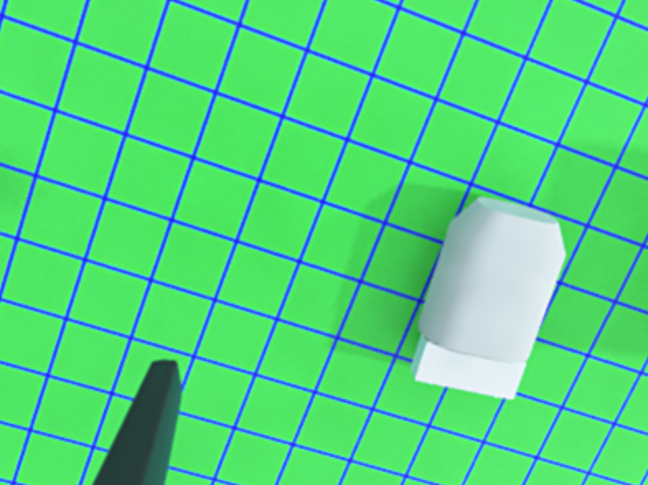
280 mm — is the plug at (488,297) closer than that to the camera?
yes

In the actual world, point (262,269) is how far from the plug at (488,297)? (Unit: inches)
~1.8 in

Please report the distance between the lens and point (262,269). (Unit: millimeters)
It's 194 mm away.

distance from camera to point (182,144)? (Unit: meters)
Its depth is about 0.184 m.

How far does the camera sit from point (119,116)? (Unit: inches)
Roughly 7.1 in.

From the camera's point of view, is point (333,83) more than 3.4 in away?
yes

